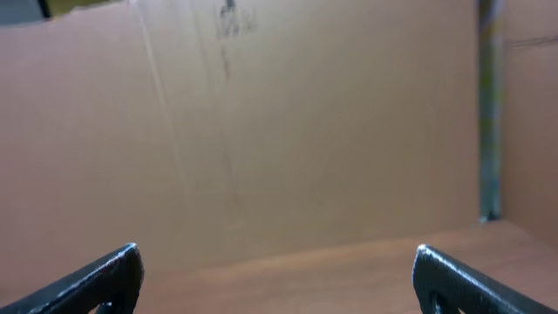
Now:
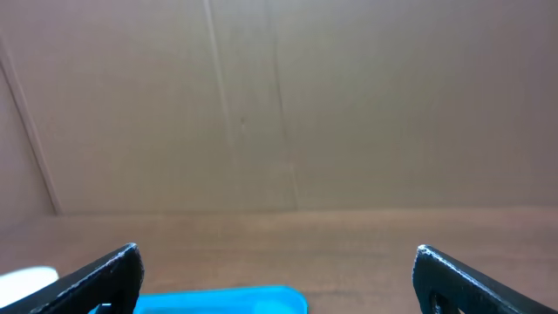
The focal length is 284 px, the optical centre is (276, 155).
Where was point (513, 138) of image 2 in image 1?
[392, 190]
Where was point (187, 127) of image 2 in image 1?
[148, 199]
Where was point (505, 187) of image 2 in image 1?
[392, 222]
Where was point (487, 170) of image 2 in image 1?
[380, 212]
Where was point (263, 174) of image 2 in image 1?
[219, 232]
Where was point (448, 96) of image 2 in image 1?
[349, 165]
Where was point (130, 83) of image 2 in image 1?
[90, 164]
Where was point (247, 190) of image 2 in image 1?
[205, 246]
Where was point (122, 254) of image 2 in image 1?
on the gripper
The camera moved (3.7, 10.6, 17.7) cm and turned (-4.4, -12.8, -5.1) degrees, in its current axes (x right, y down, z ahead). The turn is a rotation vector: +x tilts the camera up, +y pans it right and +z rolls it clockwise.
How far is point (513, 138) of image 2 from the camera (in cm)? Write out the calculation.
Same point in image 1: (392, 190)
Lens distortion: small
With the camera's turn undone = (392, 190) rotated by (4.4, 12.8, 5.1) degrees = (470, 185)
Parallax in y = 185 - 138 = 47 px
Pixels from centre = 185 - 155 = 30 px
Depth = (focal length * move down - pixels from centre * move ahead) / parallax = (284 * 10.6 - 30 * 17.7) / 47 = (3010.4 - 531) / 47 = 2479.4 / 47 = 52.8 cm
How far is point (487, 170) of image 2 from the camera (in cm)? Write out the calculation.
Same point in image 1: (380, 212)
Lens distortion: small
With the camera's turn undone = (380, 212) rotated by (4.4, 12.8, 5.1) degrees = (452, 208)
Parallax in y = 208 - 170 = 38 px
Pixels from centre = 208 - 155 = 53 px
Depth = (focal length * move down - pixels from centre * move ahead) / parallax = (284 * 10.6 - 53 * 17.7) / 38 = (3010.4 - 938.1) / 38 = 2072.3 / 38 = 54.5 cm
